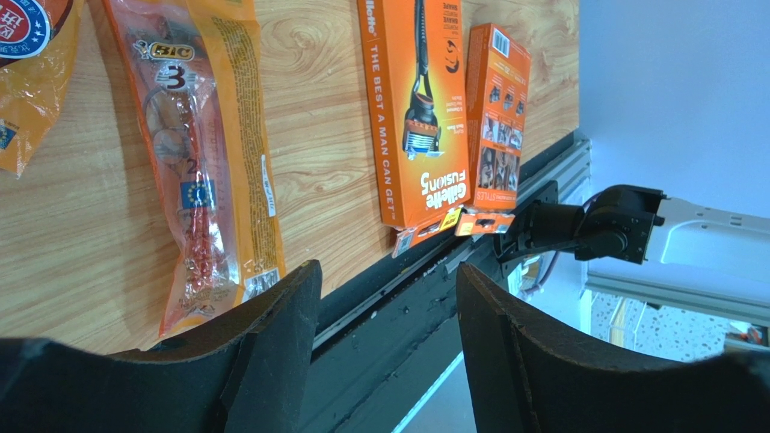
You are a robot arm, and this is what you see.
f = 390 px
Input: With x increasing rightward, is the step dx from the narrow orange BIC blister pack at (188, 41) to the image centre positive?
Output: yes
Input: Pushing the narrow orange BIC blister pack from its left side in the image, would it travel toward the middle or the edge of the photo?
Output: the middle
